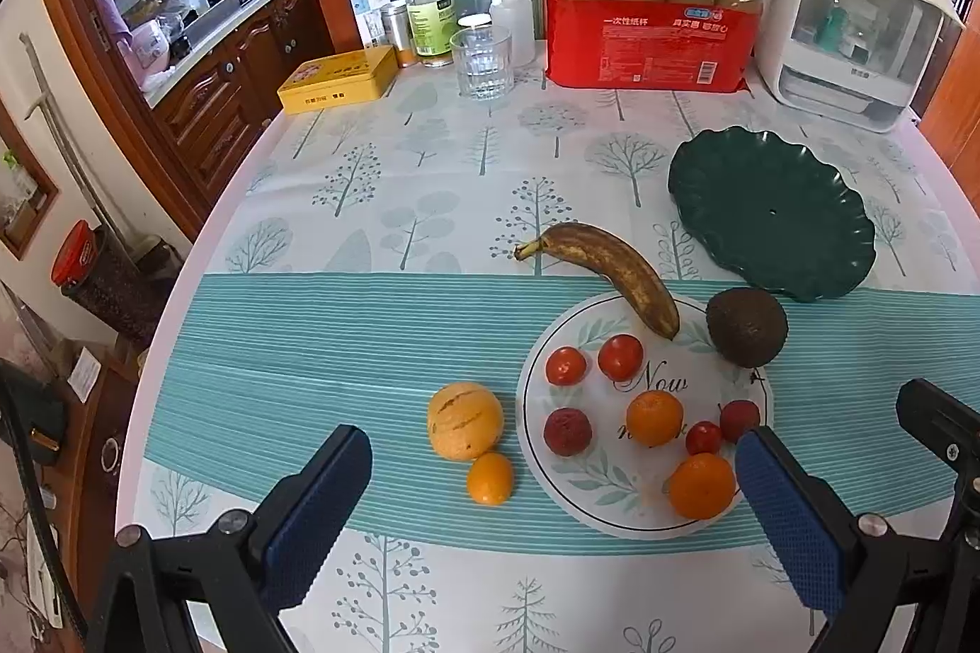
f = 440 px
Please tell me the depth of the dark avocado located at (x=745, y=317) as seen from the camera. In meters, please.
Approximately 0.301 meters.
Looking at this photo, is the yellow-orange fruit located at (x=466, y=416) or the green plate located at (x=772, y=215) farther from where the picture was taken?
The green plate.
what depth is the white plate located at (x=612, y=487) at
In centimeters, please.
Approximately 29.0 centimeters.
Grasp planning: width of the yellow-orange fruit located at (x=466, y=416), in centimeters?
Approximately 5.1 centimeters.
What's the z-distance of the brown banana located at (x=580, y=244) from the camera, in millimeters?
Approximately 367 millimeters.
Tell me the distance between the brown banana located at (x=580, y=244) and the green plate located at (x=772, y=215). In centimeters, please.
Approximately 22.1 centimeters.
